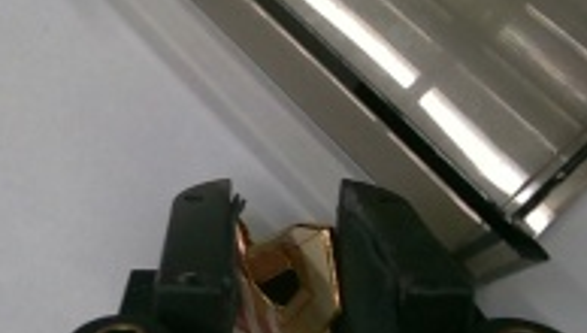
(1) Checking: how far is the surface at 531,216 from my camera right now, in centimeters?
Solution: around 12.1 cm
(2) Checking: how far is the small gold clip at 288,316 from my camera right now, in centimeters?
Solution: around 9.2 cm
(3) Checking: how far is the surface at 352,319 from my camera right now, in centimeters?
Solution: around 8.8 cm
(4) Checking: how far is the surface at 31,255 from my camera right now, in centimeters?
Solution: around 11.7 cm
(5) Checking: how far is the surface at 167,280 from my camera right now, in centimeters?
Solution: around 7.1 cm
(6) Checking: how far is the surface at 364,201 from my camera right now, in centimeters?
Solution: around 9.1 cm
